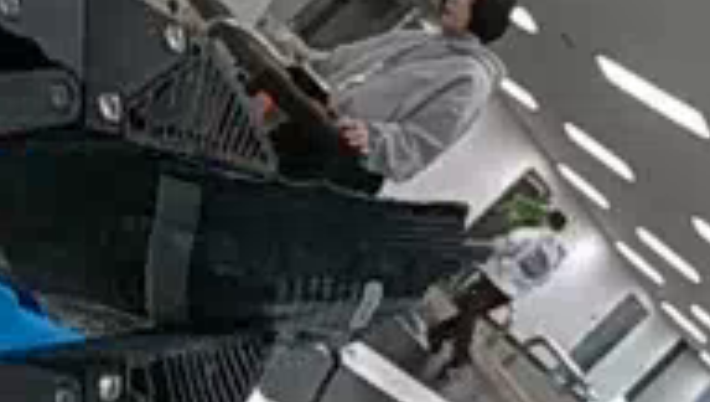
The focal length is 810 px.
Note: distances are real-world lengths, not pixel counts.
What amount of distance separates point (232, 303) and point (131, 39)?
0.07 metres

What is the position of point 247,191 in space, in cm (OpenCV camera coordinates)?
(-2.4, -0.2, 20.0)

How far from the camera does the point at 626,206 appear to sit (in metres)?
7.06

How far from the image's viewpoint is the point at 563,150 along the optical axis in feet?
24.12

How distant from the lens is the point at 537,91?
779.5 cm

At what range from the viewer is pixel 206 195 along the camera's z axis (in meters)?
0.20

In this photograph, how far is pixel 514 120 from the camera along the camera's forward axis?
7.33 metres

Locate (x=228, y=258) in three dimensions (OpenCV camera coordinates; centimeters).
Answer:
(-2.8, 1.4, 20.1)

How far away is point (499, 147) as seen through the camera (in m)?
7.19

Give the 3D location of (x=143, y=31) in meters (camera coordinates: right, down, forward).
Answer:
(-0.041, -0.034, 0.175)

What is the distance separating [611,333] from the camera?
289.62 inches

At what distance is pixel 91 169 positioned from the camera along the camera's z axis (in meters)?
0.19

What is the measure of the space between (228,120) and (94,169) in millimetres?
31

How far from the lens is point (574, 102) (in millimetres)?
7453
